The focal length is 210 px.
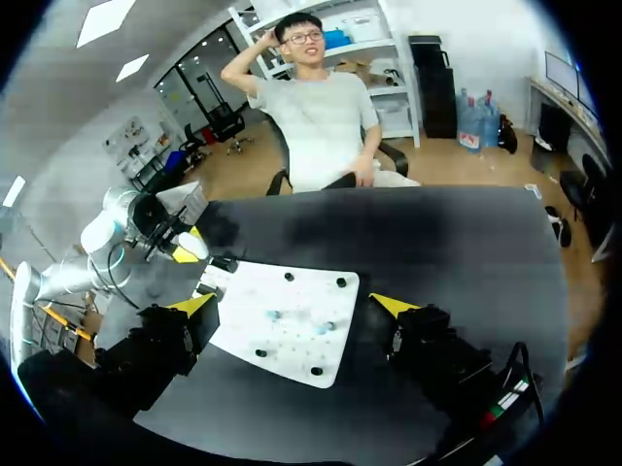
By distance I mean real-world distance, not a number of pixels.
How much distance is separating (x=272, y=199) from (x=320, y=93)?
1.241ft

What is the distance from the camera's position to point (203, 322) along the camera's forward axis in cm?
8.3

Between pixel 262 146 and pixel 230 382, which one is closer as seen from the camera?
pixel 230 382

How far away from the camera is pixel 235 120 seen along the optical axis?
284.6 cm

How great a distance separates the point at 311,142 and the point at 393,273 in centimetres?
52.6

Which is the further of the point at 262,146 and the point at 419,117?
the point at 262,146

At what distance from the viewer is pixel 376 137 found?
0.690 meters

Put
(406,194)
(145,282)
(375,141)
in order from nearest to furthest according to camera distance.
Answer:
(406,194)
(145,282)
(375,141)

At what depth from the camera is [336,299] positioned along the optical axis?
0.831ft

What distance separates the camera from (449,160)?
51.28 inches

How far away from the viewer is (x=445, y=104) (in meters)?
1.247

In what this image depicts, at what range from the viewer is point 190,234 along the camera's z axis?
0.300 m

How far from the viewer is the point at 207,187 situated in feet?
8.567

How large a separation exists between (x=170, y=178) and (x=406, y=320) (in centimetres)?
420.4

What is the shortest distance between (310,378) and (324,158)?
636 millimetres

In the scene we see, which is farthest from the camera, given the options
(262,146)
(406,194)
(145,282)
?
(262,146)

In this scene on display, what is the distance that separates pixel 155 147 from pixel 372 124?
4.802 m

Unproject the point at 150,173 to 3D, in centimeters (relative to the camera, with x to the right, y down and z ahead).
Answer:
(-317.7, -113.3, 342.5)

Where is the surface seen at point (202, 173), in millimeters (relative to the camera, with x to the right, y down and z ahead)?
(-1643, -902, 3134)

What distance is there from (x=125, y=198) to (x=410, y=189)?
0.556 metres

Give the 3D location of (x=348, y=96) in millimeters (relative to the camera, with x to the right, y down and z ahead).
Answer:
(156, -419, 555)

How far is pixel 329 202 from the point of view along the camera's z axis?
0.389 m

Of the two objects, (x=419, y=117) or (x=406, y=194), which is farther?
(x=419, y=117)
